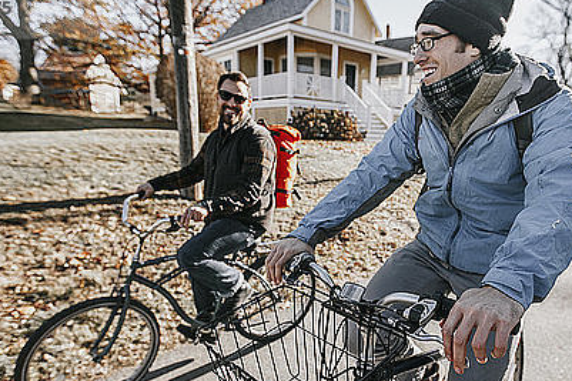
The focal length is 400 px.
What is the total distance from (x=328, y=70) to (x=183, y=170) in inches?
758

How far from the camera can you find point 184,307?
14.0 ft

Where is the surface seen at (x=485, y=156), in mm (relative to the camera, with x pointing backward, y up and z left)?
(-1628, 145, -846)

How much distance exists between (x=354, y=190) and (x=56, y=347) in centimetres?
281

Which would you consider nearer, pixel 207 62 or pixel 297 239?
pixel 297 239

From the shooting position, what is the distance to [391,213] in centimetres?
779

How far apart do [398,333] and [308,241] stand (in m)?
0.72

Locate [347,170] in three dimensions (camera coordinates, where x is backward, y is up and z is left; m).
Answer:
(-10.55, 0.51, -1.65)

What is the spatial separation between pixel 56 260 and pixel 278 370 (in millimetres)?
3182

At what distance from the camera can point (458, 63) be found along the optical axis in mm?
1765

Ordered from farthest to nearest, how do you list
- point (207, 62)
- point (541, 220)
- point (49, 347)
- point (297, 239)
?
point (207, 62) > point (49, 347) > point (297, 239) > point (541, 220)

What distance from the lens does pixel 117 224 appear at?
5.93 meters

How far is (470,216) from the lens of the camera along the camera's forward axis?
1773mm

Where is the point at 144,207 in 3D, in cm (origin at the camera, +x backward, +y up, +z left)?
(-651, -28, 213)

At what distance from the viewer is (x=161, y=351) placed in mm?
3572

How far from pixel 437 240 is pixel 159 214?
5120mm

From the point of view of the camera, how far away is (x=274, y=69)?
75.4 ft

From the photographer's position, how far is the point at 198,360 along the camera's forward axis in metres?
3.42

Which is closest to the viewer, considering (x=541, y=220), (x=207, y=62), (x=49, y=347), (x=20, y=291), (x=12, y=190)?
(x=541, y=220)

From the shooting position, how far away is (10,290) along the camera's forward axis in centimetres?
434

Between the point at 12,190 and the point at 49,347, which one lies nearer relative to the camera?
the point at 49,347

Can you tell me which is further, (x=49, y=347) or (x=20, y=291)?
(x=20, y=291)

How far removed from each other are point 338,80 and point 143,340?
57.3 feet
